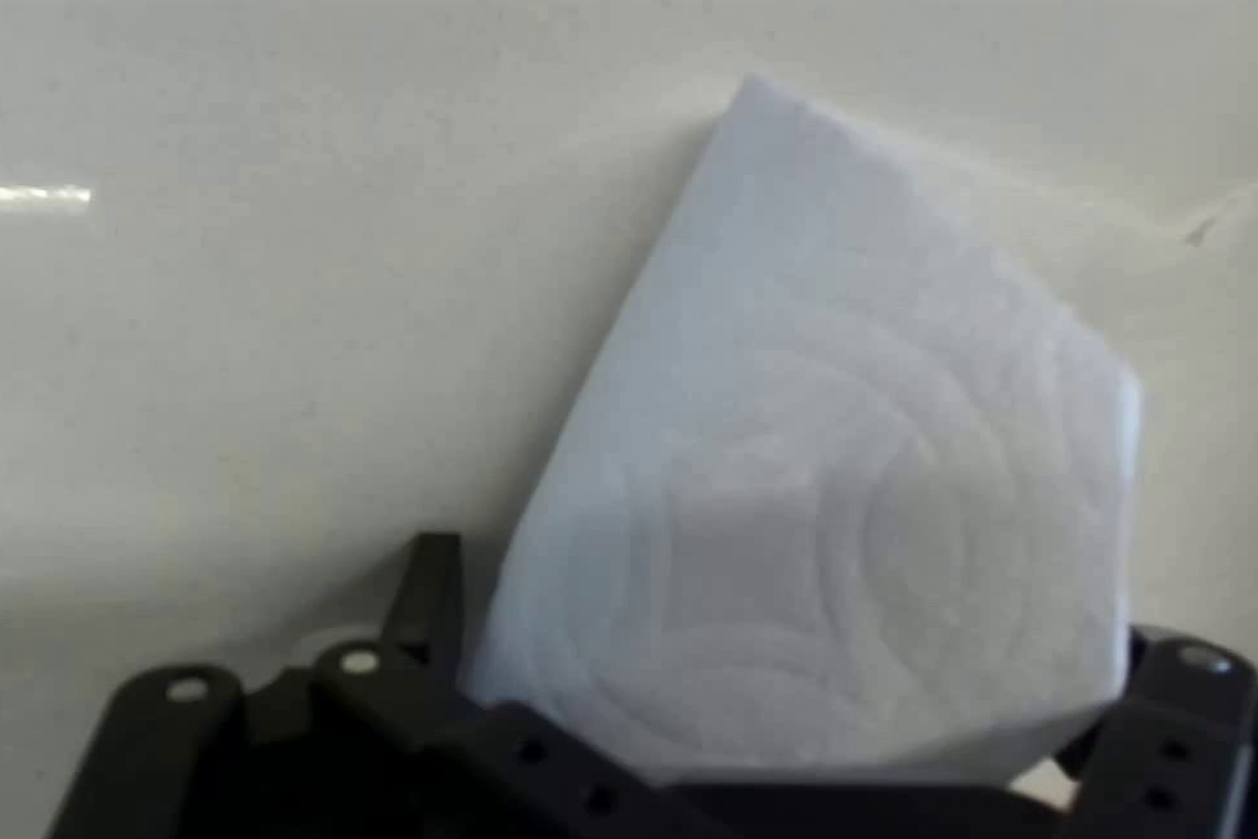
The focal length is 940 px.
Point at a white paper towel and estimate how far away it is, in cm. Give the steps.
Position in the image: (811, 583)
Edge pixels: (590, 376), (1123, 630)
Apparent span = √((1123 − 590)² + (630 − 376)²) = 590 px
Physical span ≈ 7.9 cm
Distance = focal length × physical span ÷ apparent span = 940 × 7.9 ÷ 590 = 12.6 cm
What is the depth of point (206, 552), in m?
0.144
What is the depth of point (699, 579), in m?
0.130
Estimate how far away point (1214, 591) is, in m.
0.222
